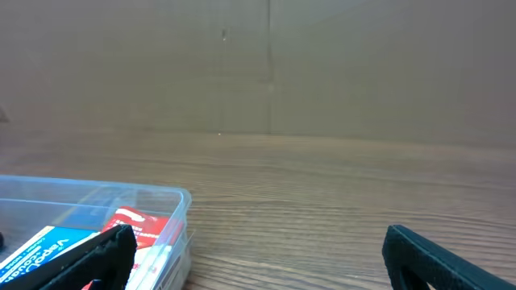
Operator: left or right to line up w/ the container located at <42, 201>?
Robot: Left.
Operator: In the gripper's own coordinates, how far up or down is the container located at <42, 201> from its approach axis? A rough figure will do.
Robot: Down by 13 cm.
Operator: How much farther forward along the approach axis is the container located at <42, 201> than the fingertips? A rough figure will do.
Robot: 19 cm.
